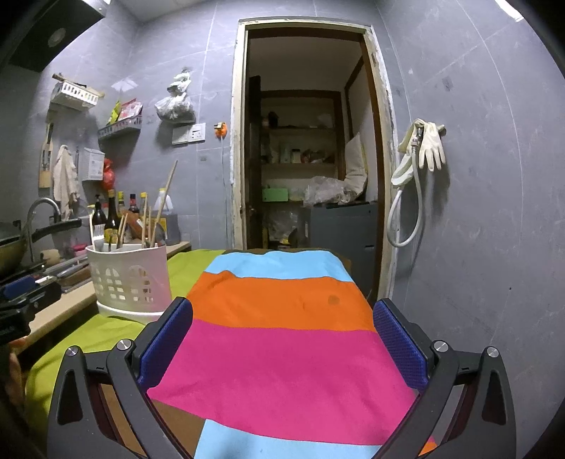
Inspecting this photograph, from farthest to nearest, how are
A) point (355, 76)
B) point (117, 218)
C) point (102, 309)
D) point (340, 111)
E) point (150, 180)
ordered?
1. point (340, 111)
2. point (355, 76)
3. point (150, 180)
4. point (117, 218)
5. point (102, 309)

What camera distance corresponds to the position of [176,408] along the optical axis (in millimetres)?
140

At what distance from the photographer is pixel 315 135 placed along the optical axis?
2082 mm

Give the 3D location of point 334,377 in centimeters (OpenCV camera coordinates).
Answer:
(5.8, 15.3, 19.3)

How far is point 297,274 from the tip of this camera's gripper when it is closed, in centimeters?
37.6

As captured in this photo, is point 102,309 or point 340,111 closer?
point 102,309

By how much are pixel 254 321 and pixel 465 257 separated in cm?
70.4

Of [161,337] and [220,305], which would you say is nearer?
[161,337]

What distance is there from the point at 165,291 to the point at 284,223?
1907 millimetres

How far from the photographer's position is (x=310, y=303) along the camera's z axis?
379 millimetres

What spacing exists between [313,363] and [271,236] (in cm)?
201.1

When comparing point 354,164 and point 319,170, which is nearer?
point 354,164

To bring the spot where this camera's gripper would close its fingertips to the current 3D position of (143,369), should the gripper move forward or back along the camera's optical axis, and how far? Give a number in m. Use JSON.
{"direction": "back", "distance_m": 0.074}

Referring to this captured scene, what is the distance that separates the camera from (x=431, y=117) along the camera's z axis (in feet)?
2.101

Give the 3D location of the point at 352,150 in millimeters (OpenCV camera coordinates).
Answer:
(607, -720, 1668)

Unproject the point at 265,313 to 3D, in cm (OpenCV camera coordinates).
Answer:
(-2.5, 12.9, 34.8)

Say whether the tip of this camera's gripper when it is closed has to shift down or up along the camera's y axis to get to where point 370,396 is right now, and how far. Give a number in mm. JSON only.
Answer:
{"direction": "down", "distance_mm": 123}

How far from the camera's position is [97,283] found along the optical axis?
0.279 metres

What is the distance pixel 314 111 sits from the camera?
2.027m

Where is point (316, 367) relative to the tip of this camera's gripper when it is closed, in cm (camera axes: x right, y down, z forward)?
(4.1, 11.4, 8.4)

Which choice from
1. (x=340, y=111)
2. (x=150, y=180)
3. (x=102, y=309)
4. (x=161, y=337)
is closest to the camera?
(x=161, y=337)

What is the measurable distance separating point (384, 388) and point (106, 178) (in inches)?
49.90

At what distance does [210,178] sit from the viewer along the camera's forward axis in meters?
0.904

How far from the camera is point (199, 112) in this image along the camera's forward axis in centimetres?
84.6

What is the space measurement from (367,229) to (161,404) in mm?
1364

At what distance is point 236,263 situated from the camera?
0.556 metres

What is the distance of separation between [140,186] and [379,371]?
1.158m
